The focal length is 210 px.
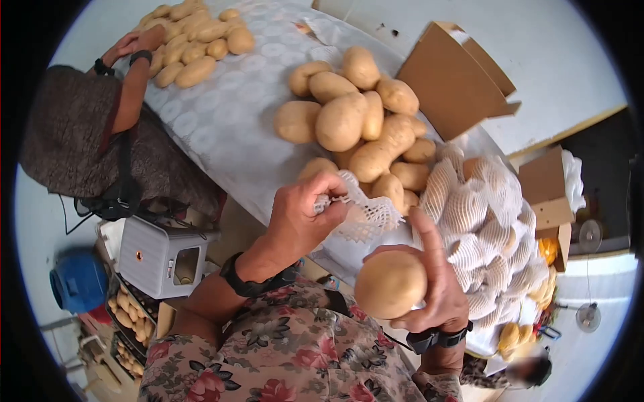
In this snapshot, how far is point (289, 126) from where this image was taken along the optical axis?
37.8cm

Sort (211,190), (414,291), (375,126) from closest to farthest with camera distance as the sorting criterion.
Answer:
(414,291)
(375,126)
(211,190)

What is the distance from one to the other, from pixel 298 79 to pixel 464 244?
49.5cm

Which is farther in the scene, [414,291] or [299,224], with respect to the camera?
[299,224]

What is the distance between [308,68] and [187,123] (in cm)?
32.6

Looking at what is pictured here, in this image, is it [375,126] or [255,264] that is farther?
[375,126]

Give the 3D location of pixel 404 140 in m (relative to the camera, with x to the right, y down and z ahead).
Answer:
(0.160, -0.144, 0.405)

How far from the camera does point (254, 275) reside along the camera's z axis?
218mm

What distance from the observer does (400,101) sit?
366 mm

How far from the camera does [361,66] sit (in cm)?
34.2

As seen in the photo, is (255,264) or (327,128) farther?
(327,128)

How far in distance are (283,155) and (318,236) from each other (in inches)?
10.81

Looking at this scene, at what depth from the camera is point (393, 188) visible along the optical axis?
0.34 meters

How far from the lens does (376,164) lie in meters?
0.35

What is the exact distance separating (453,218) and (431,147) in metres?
0.18

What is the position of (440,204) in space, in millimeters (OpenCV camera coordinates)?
(223, -5, 374)

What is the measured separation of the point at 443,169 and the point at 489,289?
36.4cm

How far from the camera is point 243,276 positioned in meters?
0.22

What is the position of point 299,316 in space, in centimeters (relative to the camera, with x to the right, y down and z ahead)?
(-4.1, 14.9, 24.9)

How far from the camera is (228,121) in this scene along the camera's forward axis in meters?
0.41

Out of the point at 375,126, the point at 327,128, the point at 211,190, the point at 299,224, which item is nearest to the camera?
the point at 299,224

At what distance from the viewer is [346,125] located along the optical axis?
32.8cm

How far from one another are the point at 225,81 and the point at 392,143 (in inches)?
18.19
